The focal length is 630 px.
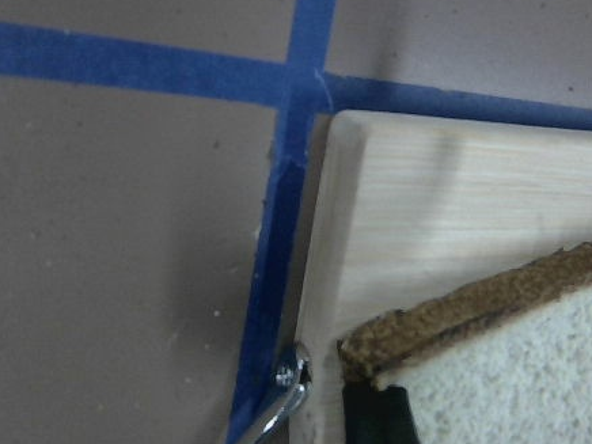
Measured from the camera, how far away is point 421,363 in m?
0.153

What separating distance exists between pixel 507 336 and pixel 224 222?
0.257 ft

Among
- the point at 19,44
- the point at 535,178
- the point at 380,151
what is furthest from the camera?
the point at 535,178

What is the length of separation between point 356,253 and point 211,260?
0.115 ft

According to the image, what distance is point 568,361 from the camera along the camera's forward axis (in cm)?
17.7

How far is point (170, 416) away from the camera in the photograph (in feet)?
0.538

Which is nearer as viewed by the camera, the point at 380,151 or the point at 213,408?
the point at 380,151

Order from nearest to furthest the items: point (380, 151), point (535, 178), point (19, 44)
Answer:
point (19, 44) < point (380, 151) < point (535, 178)

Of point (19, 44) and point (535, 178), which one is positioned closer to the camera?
point (19, 44)

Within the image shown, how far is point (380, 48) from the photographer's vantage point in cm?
15.2

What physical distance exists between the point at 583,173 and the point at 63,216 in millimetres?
135

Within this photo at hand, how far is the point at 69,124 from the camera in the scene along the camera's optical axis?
0.130 metres

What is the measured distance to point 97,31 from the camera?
12.6 centimetres

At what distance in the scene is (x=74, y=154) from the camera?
0.133 m

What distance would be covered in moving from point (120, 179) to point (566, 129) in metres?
0.122

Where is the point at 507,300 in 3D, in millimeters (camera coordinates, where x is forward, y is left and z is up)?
(163, -55, -21)

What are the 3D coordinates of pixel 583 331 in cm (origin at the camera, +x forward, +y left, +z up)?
(17.6, -8.1, -3.1)

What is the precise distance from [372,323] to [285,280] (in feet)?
0.081

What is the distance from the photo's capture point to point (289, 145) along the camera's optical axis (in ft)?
0.497

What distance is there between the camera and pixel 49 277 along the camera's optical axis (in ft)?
0.458

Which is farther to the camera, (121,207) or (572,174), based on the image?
(572,174)

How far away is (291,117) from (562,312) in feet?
0.299

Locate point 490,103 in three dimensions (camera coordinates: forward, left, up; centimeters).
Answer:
(17.1, -5.4, 3.3)
